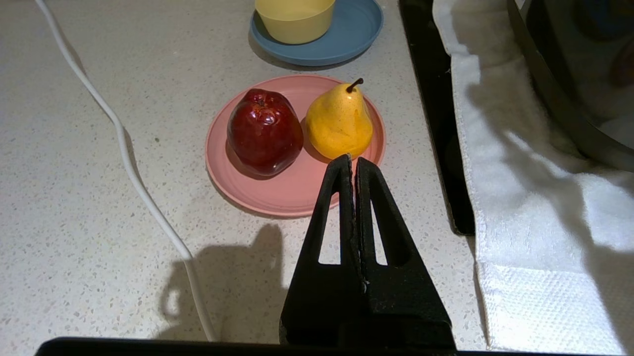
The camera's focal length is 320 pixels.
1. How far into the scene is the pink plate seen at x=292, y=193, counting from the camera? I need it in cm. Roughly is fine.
32cm from the camera.
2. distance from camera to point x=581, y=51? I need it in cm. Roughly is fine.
29cm.
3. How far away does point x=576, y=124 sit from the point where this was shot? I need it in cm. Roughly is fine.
It's roughly 31cm from the lens.
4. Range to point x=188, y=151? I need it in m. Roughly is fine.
I'd say 0.36m.
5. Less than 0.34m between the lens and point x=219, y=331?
yes
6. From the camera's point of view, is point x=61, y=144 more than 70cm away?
no
